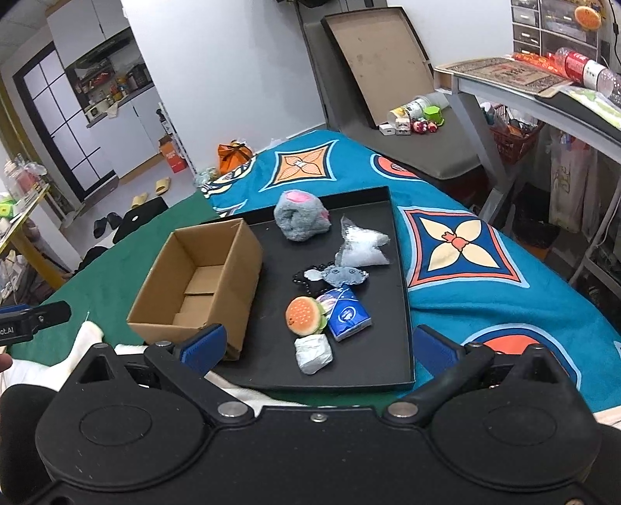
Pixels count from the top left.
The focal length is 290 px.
Judged by distance to the camera, the empty cardboard box at (202,287) versus the black tray at (372,372) is farther.
The photo shows the white wrapped wad at (313,353), relative to the blue patterned cover at (485,271), on the left.
The side of the image the white wrapped wad at (313,353) must move toward to reach the empty cardboard box at (202,287) is the left.
The horizontal direction the empty cardboard box at (202,287) must move in the image to reach the burger plush at (304,315) is right.
